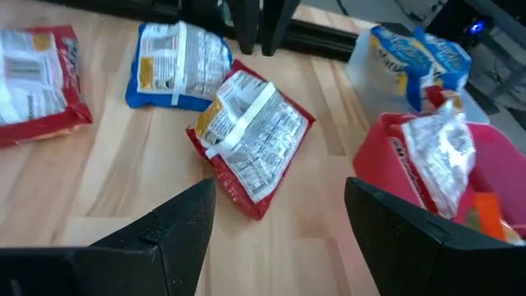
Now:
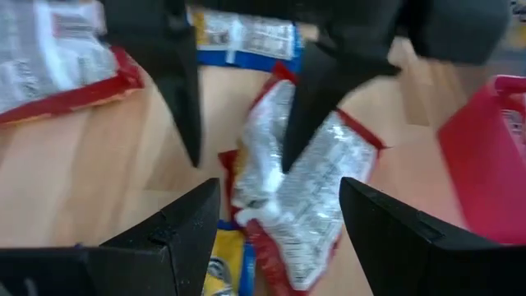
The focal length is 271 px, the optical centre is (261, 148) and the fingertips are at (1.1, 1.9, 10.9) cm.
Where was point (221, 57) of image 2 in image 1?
[166, 100]
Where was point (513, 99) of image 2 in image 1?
[392, 129]
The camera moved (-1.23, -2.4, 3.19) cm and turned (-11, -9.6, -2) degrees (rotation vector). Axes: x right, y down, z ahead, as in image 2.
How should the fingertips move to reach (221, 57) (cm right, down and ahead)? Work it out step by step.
Same point in image 1: (166, 100)
Lens distortion: small
Corrected for the turn = (166, 100) rotated by (11, 9.6, 2) degrees = (214, 44)
Shift in y = 44 - 57 = -13 px
Pixels from centre = 44 - 148 = -104 px
Depth = (focal length * move down - pixels from centre * move ahead) / shift = (271 * (-2.4) - (-104) * 3.19) / (-13) = (-650.4 - (-331.76)) / (-13) = -318.64 / (-13) = 24.5 cm
Right of the camera = (x - centre x) * depth / focal length = (221 - 261) * 24.5 / 271 = -3.6 cm
Down from the camera = (y - centre y) * depth / focal length = (57 - 148) * 24.5 / 271 = -8.2 cm
Offset = (right, down, depth) - fingertips = (-3.6, -8.2, 24.5) - (1.1, 1.9, 10.9) = (-4.7, -10.1, 13.6) cm
Is that point where the fingertips would close? no
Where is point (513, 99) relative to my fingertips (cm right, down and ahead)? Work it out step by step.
Same point in image 1: (392, 129)
Lens distortion: small
Corrected for the turn = (392, 129) rotated by (11, 9.6, 2) degrees = (461, 76)
Shift in x = 461 - 513 = -52 px
Pixels from centre = 461 - 261 = 200 px
Depth = (focal length * move right - pixels from centre * move ahead) / shift = (271 * (-1.23) - 200 * 3.19) / (-52) = (-333.33 - 638) / (-52) = -971.33 / (-52) = 18.7 cm
Right of the camera: about 17.6 cm
Down from the camera: about -3.4 cm
Offset = (right, down, depth) - fingertips = (17.6, -3.4, 18.7) - (1.1, 1.9, 10.9) = (16.5, -5.3, 7.8) cm
Is that point where the fingertips would close? no
